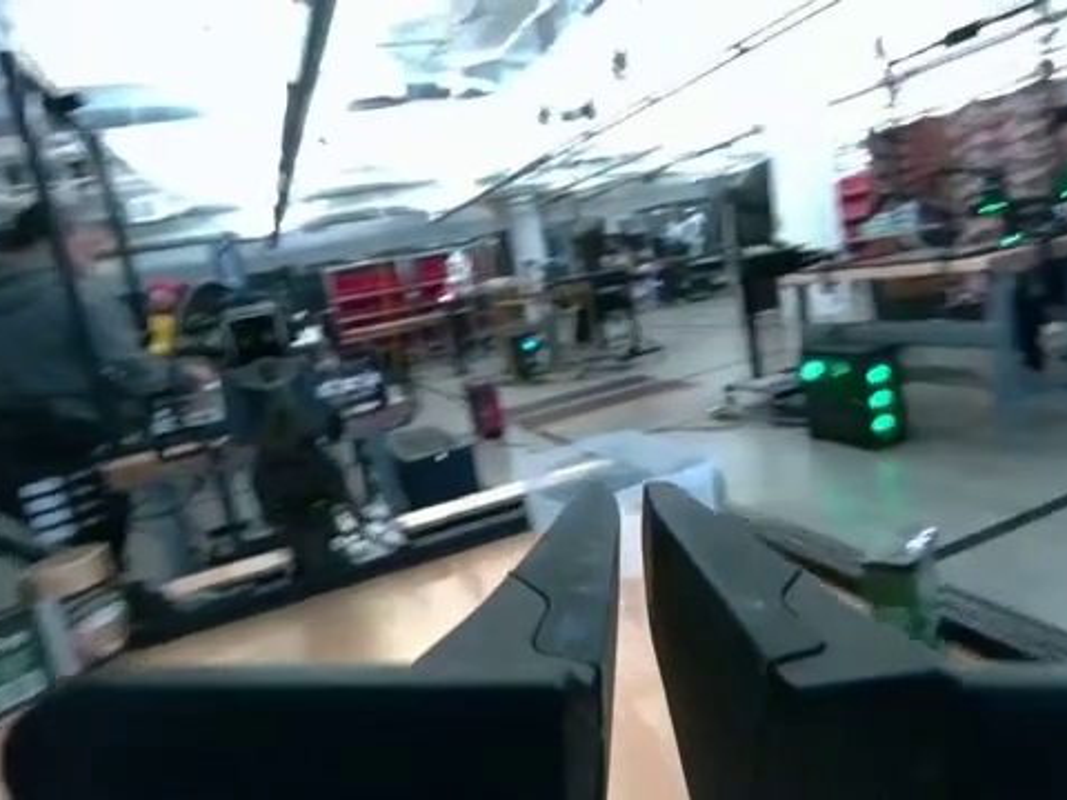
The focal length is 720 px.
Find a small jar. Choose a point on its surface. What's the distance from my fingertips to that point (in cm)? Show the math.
Where the fingertips would meet: at (621, 521), depth ≈ 10.9 cm
Small jar: at (72, 590), depth ≈ 61.3 cm
Ahead = object depth − fingertip depth = 61.3 − 10.9 = 50.4 cm
Right of the fingertips ≈ -42.3 cm
Down from the fingertips ≈ 14.6 cm
Distance = √(ahead² + right² + down²) = √(50.4² + (-42.3)² + 14.6²) = 67.4 cm
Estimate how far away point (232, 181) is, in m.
3.982
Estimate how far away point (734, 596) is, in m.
0.070
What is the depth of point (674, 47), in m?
4.461
